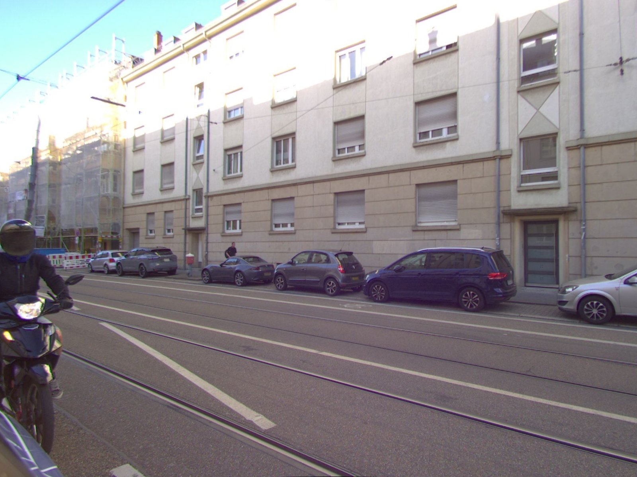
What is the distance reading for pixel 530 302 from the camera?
11.0m

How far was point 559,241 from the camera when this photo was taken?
41.7ft

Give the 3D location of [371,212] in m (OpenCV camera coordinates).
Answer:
(2.27, -1.07, 16.84)

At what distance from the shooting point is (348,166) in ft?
58.0

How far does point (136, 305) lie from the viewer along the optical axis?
10.7 meters

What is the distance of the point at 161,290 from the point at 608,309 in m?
13.6

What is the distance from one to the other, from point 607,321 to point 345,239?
35.2 feet

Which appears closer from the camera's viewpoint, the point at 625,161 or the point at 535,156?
the point at 625,161

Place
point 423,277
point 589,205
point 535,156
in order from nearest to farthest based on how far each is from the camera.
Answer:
point 423,277 → point 589,205 → point 535,156

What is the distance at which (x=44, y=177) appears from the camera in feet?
125

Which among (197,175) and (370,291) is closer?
(370,291)

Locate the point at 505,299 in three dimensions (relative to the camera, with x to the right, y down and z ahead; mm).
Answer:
(4698, 1486, 9832)

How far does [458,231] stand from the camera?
14.4 metres

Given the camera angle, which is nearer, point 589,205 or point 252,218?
point 589,205

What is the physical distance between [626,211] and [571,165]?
1992mm

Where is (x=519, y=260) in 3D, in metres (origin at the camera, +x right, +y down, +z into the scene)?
(6.72, 0.72, 13.06)

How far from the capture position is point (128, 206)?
3103 centimetres

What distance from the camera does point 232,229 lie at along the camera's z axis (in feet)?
76.7

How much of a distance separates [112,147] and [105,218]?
537cm

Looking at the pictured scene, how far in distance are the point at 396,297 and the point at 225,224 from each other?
14601mm

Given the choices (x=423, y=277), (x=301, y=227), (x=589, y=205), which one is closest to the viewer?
(x=423, y=277)

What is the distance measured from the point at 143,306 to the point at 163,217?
18.9m

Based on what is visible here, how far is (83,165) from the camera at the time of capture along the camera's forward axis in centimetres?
3236
